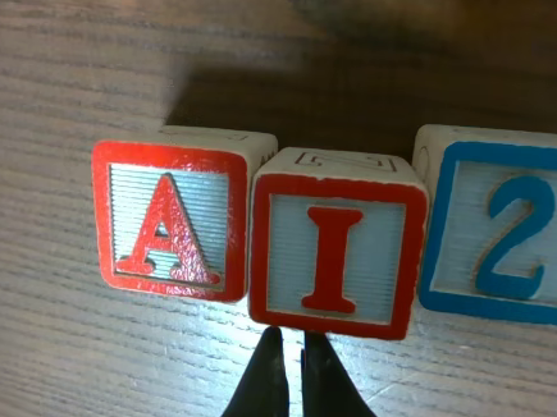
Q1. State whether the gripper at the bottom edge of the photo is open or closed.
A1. The gripper looks nearly closed, with only a narrow gap between its fingertips.

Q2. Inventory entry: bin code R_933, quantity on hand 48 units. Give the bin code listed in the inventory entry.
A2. The bin code is R_933.

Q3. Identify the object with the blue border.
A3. It is a toy block with a raised blue number 2 on its face.

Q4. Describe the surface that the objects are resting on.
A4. A brown wood-grain surface

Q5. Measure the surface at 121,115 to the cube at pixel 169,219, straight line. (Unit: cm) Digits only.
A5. 4.3

